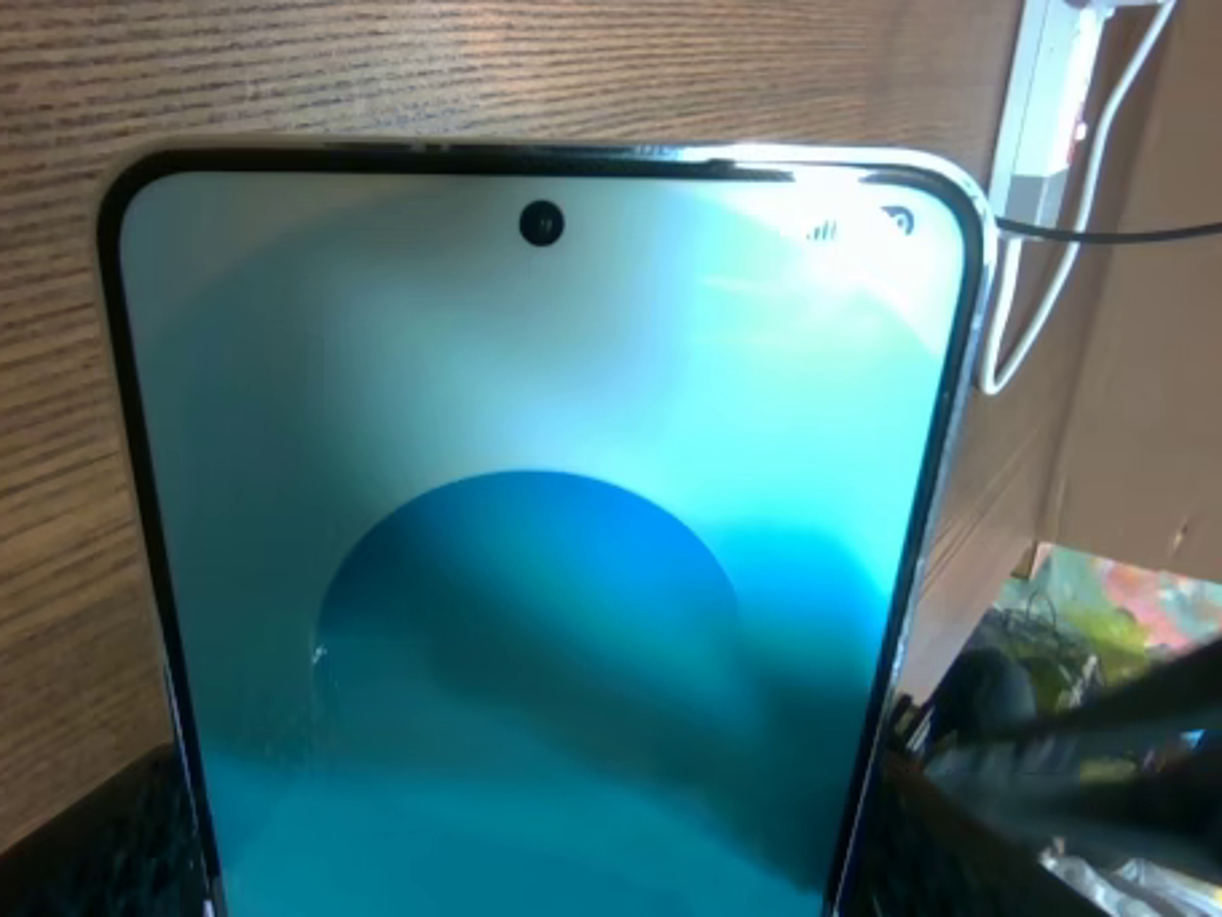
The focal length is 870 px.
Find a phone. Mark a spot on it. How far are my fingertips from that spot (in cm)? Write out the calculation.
Where the fingertips would meet: at (516, 793), depth ≈ 9.5 cm
Phone: at (542, 384), depth ≈ 6.9 cm
Ahead = object depth − fingertip depth = 6.9 − 9.5 = -2.6 cm
Right of the fingertips ≈ 0.2 cm
Down from the fingertips ≈ -4.2 cm
Straight-line distance = √(ahead² + right² + down²) = √((-2.6)² + 0.2² + (-4.2)²) = 4.9 cm
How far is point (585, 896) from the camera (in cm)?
8.9
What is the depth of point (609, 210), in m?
0.065
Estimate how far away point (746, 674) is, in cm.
7.9
